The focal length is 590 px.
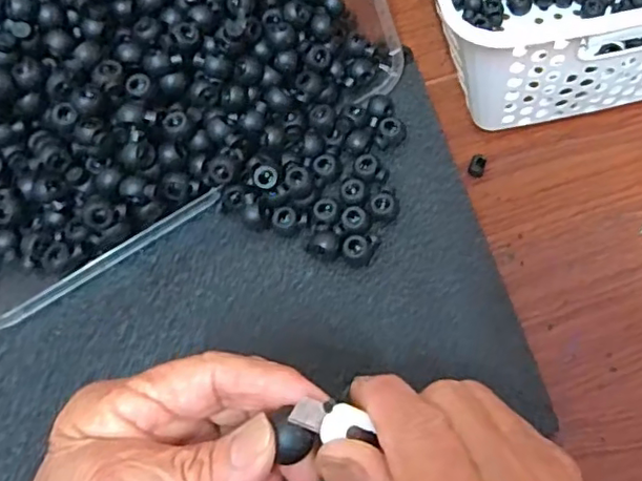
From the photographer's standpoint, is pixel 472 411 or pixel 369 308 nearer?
pixel 472 411

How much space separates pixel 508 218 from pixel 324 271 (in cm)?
11.6

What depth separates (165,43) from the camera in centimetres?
36.2

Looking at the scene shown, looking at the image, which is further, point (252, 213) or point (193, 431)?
point (252, 213)

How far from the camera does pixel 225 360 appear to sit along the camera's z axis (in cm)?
22.9

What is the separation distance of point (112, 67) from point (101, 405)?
0.214m

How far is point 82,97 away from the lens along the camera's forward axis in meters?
0.361

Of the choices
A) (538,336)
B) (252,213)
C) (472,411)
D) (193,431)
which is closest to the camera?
(472,411)

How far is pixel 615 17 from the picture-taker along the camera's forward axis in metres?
0.266

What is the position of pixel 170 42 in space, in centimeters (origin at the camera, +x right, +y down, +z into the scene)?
(-8.7, -11.9, 36.2)

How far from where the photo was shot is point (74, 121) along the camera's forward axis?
37.1 centimetres

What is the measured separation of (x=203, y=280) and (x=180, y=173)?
2.58 inches

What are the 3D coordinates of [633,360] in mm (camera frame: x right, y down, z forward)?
(171, 66, 311)

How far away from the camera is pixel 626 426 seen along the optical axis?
30.2cm

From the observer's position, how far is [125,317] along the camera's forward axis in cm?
37.4

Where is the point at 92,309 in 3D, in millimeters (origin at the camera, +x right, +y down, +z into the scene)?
(-125, 36, 378)

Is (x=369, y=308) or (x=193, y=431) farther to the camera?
(x=369, y=308)

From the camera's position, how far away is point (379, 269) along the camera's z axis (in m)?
0.352

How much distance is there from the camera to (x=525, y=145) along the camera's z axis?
37.4cm

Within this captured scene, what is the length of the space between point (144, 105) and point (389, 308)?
0.182 meters

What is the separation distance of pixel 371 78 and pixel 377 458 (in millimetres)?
261

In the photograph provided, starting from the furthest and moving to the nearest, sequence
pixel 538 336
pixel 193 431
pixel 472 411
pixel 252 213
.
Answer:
pixel 252 213, pixel 538 336, pixel 193 431, pixel 472 411

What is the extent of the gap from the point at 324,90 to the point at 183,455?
0.239 meters
